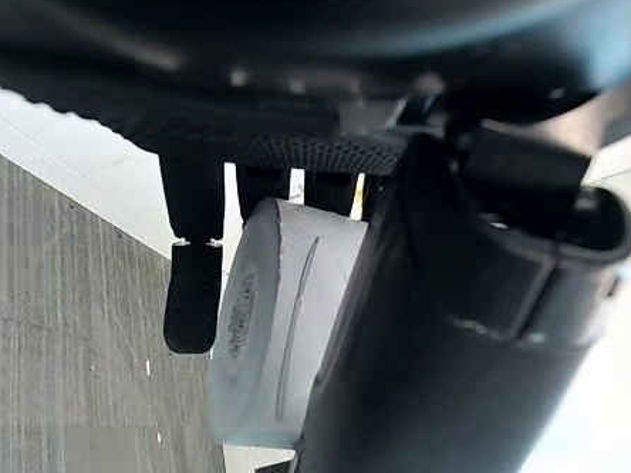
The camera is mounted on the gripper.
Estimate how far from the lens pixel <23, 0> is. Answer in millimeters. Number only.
46
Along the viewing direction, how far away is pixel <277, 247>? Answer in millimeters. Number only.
99
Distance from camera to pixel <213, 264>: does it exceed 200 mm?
no
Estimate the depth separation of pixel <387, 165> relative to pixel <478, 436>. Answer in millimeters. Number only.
34
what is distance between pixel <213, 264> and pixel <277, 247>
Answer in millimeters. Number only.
53
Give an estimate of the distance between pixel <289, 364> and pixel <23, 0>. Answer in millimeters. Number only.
71
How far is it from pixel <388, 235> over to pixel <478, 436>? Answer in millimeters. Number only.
28
